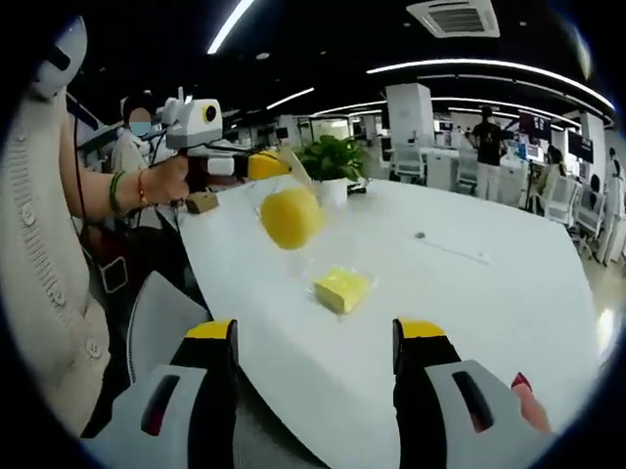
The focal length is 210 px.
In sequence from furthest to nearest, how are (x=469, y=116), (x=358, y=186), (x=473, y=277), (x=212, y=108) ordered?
(x=469, y=116) → (x=358, y=186) → (x=473, y=277) → (x=212, y=108)

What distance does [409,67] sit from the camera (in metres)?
3.332

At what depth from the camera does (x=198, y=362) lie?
0.200ft

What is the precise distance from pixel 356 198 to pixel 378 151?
4.882 metres

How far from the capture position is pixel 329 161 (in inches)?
30.25

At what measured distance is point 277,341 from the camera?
1.102 feet

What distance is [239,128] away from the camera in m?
5.319

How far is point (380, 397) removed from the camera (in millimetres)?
213

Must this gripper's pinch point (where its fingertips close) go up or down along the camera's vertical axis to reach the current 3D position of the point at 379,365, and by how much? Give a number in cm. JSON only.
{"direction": "down", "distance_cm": 15.7}

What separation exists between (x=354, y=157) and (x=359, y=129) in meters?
5.287

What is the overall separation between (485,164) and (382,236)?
2.493m

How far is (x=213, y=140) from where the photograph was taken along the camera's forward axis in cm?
24.6

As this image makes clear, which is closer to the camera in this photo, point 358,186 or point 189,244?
point 189,244

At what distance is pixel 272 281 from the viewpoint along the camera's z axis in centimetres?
50.1

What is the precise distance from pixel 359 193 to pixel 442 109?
6290 mm

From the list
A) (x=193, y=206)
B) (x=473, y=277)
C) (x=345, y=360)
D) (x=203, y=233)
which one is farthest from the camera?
(x=193, y=206)

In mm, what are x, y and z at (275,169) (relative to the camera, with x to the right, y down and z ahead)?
(-45, -71, 227)

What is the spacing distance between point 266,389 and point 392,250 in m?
0.466

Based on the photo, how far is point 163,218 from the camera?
100.2cm

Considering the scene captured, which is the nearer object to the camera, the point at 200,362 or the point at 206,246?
the point at 200,362

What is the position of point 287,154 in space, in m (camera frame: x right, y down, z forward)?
(-0.032, -0.089, 0.228)

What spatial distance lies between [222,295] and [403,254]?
489 millimetres

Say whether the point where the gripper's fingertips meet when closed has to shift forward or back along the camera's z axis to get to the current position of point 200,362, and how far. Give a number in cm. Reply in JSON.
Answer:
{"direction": "back", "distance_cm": 6.6}

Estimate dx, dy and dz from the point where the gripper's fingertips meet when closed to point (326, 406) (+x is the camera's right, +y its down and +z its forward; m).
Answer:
(0.005, 0.194, 0.085)

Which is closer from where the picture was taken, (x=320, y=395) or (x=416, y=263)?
(x=320, y=395)

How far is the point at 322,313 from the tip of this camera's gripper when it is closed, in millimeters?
284

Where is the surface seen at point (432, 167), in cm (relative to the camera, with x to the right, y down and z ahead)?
(181.1, -97.6, 268.6)
